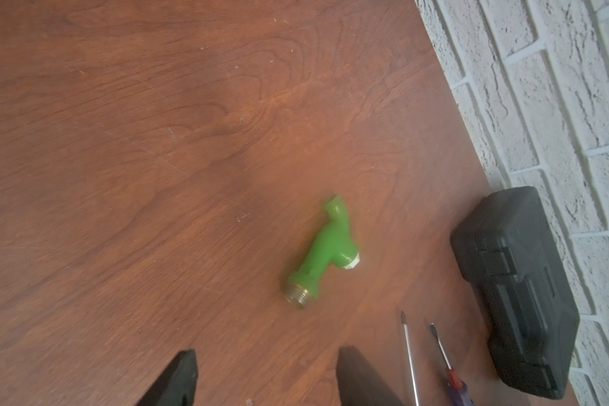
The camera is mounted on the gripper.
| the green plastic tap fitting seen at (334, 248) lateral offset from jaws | right 0.06 m |
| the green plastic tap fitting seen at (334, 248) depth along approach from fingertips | 0.13 m |
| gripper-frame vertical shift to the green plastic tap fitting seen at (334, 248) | down 0.04 m |
